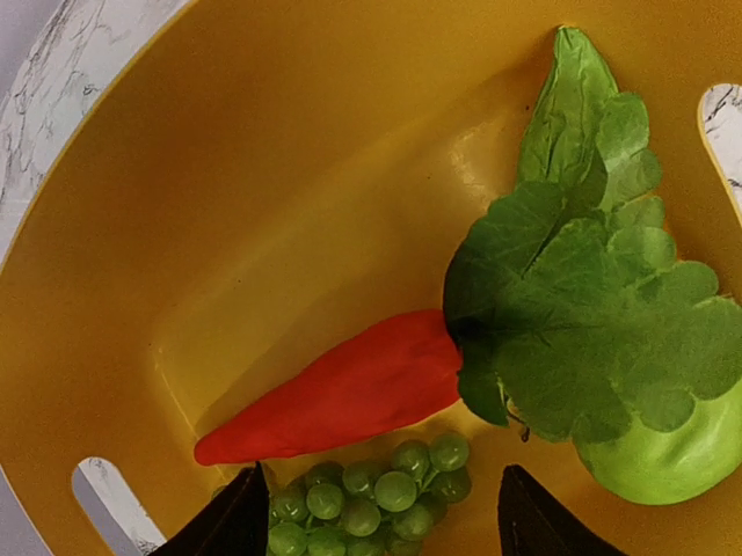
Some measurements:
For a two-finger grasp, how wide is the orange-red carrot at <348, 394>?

35 millimetres

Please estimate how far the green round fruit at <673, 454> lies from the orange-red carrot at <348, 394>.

111 millimetres

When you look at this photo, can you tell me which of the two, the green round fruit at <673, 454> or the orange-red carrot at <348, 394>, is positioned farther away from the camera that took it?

the orange-red carrot

